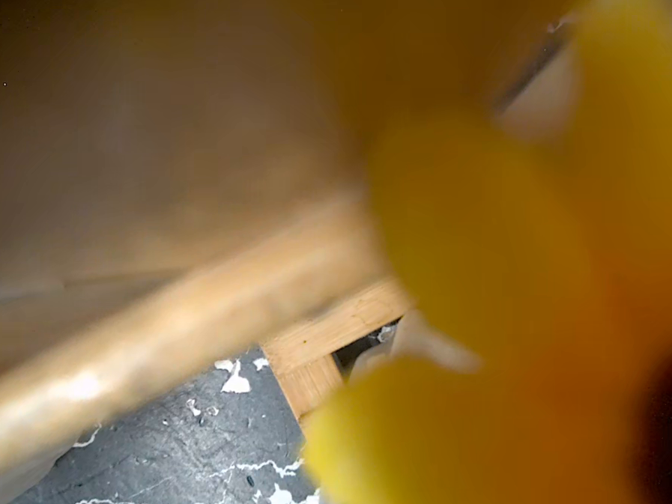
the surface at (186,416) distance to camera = 18.0 cm
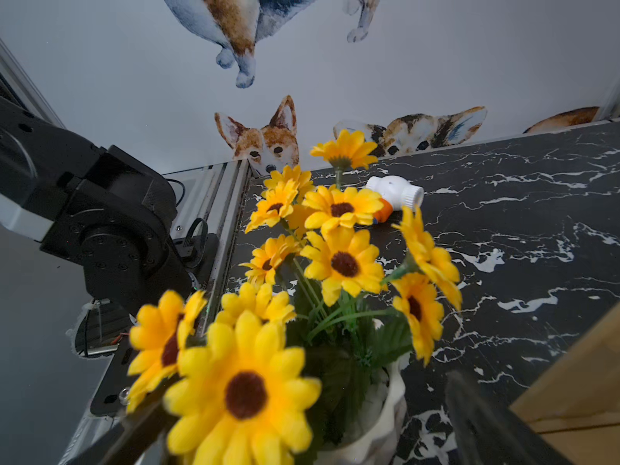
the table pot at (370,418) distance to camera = 12.9 cm
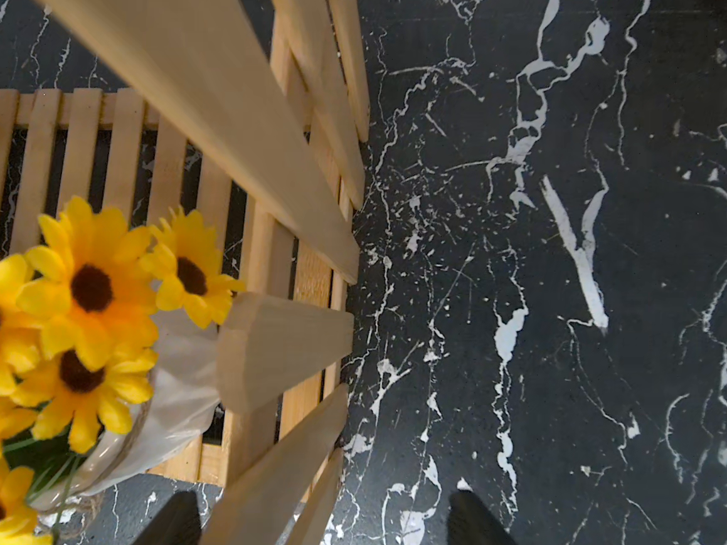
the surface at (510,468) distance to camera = 23.0 cm
